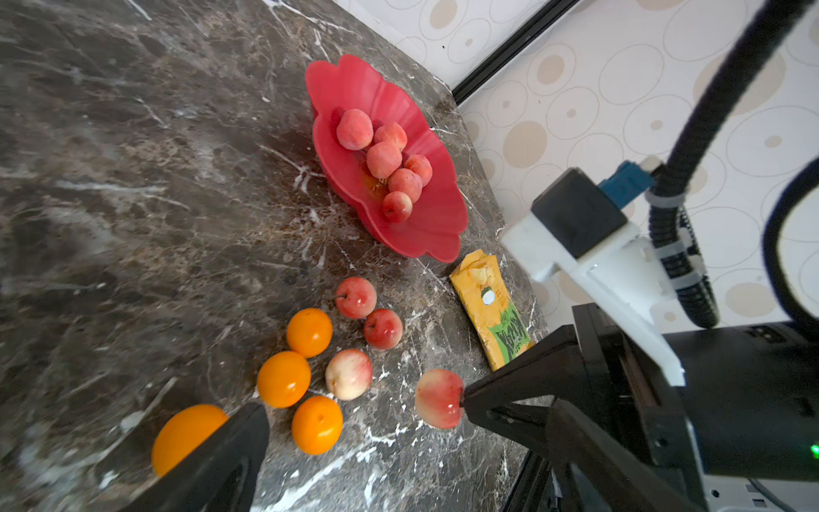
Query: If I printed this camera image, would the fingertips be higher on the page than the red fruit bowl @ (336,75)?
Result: No.
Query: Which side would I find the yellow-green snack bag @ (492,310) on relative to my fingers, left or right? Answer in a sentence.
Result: To reach the yellow-green snack bag @ (492,310), the hand has to go right.
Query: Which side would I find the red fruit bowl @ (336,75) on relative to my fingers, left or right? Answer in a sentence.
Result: To reach the red fruit bowl @ (336,75), the hand has to go left.
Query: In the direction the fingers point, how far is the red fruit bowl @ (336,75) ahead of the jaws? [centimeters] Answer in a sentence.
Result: Looking down the gripper's axis, the fingertips are behind the red fruit bowl @ (336,75) by 30 centimeters.
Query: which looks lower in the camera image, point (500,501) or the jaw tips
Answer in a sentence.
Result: Point (500,501) is lower in the camera image.
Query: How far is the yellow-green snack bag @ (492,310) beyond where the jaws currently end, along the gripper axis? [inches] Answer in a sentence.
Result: Moving straight along its axis, the tool tip reaches the level of the yellow-green snack bag @ (492,310) after 11 inches.
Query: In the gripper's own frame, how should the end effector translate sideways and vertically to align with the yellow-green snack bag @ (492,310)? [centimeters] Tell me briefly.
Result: The gripper should go 13 centimeters right and 17 centimeters down.
